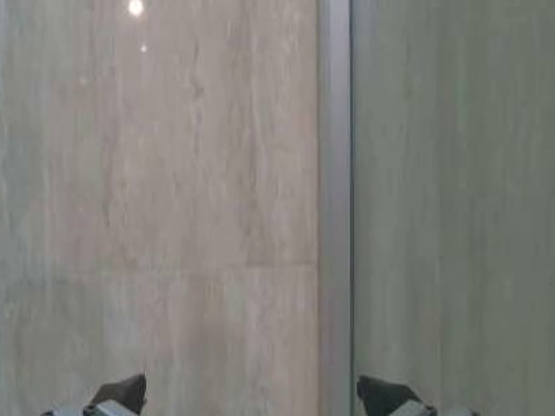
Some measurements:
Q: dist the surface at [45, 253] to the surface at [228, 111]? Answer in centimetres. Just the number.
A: 24.6
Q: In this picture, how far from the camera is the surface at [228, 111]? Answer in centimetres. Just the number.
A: 52.5
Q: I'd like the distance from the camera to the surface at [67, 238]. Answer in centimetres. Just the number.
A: 48.6
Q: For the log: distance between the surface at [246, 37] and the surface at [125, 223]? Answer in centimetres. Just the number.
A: 21.7
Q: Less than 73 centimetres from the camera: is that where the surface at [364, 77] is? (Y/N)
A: Y
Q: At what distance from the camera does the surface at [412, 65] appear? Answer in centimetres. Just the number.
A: 55.6
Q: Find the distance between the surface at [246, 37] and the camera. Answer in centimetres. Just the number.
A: 53.0
